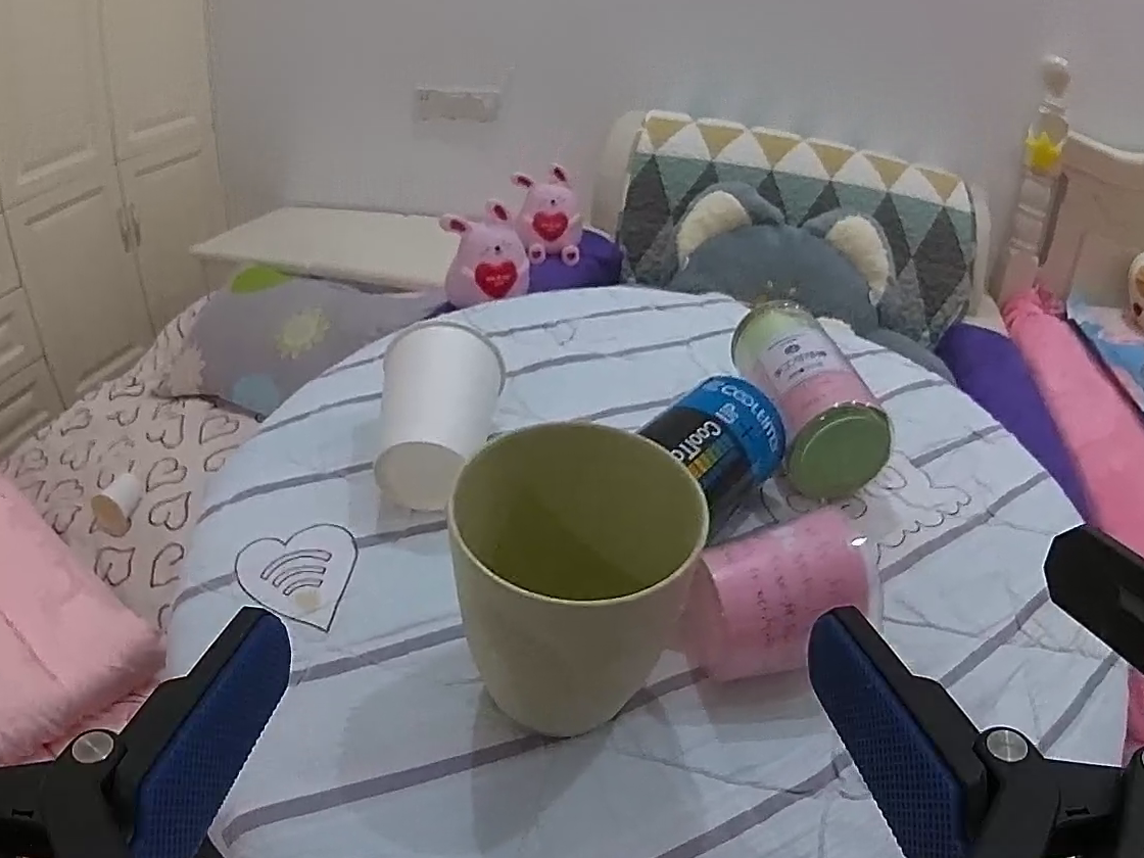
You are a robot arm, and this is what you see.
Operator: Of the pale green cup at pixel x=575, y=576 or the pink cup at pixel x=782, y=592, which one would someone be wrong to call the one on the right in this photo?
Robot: the pale green cup
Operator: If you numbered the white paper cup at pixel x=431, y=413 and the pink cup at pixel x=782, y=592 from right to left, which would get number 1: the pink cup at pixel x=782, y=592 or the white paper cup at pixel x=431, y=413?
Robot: the pink cup
